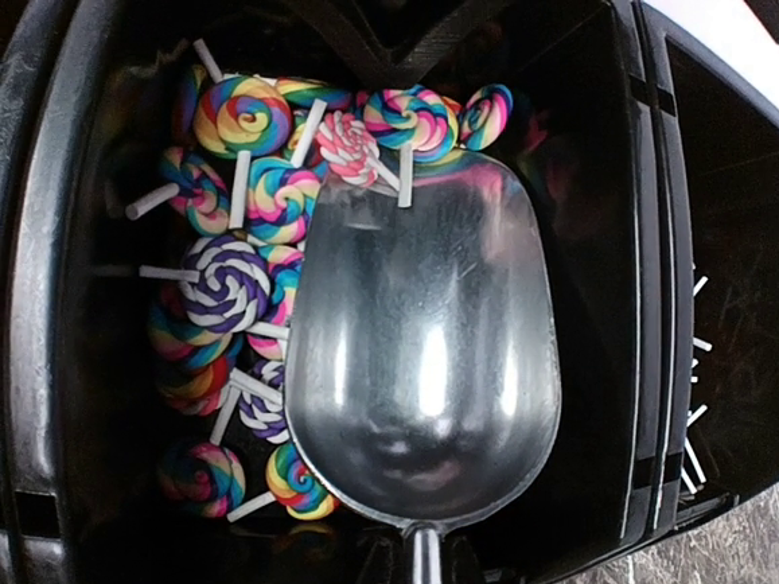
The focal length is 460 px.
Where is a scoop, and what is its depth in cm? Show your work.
Pixel: (423, 400)
Edges: (289, 420), (559, 383)
Size in the image = sqrt((559 - 289)**2 + (420 - 383)**2) = 273 px
Real size ~ 6.2 cm
Depth = focal length * real size / size in the image = 460 * 6.2 / 273 = 10.4 cm
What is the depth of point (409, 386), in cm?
10.1
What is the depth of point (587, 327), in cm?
10.2
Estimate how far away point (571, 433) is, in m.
0.105
